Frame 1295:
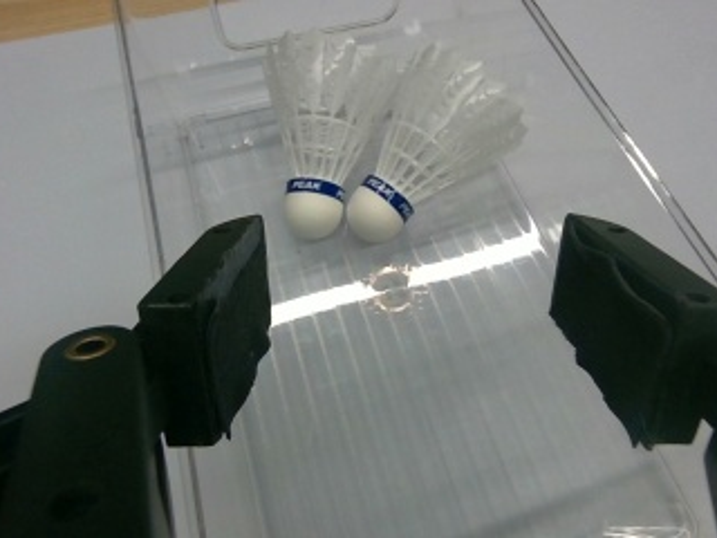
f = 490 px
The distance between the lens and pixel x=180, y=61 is 11.0 in.
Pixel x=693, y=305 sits 2.7 in from the camera.
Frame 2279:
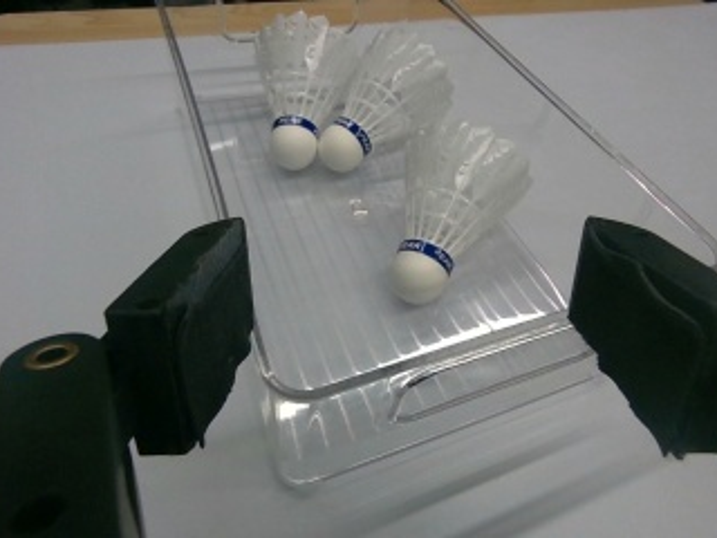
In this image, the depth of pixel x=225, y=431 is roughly 7.1 in.
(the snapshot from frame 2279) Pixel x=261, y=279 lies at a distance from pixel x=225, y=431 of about 2.8 in.
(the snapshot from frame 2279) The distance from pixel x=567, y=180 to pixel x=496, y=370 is 6.1 in.
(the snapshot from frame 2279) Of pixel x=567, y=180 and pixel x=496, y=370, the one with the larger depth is pixel x=567, y=180.
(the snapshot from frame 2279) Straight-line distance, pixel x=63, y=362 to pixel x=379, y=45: 9.8 in.
